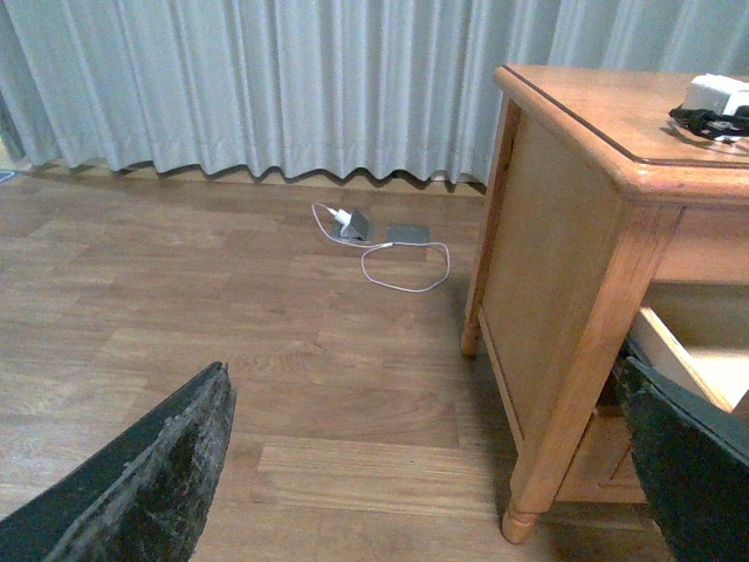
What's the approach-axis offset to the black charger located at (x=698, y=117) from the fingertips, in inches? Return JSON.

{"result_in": 10.4}

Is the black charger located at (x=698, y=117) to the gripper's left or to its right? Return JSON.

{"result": "right"}

